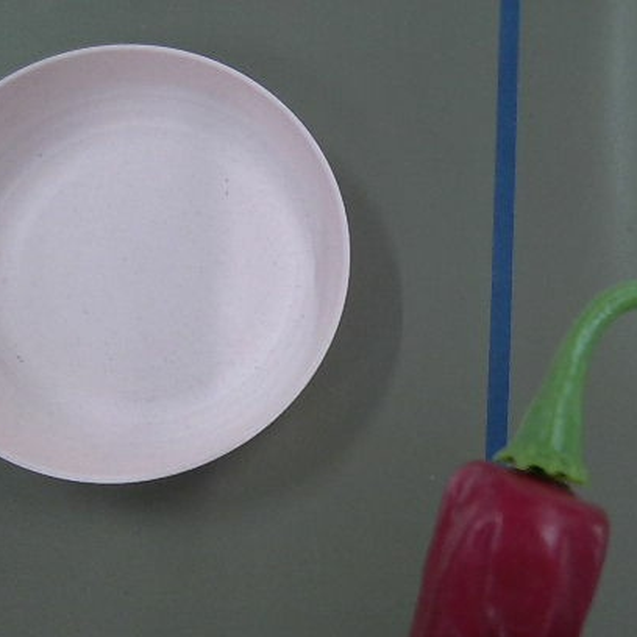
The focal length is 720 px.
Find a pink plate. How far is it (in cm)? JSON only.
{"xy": [130, 258], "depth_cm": 34.3}
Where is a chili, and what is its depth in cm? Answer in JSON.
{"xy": [503, 608], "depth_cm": 11.9}
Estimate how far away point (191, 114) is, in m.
0.352
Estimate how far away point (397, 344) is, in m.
0.346
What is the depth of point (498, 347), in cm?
34.8
